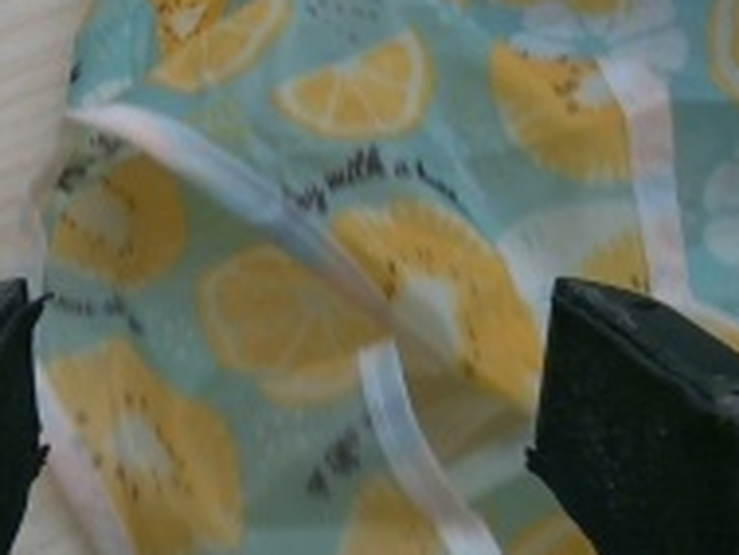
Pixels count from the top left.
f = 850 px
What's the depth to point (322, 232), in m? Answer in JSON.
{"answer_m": 0.130}

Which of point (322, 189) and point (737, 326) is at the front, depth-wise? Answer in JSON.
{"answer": "point (322, 189)"}

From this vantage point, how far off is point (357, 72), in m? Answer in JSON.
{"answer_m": 0.164}

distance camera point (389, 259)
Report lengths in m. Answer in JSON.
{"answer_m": 0.128}

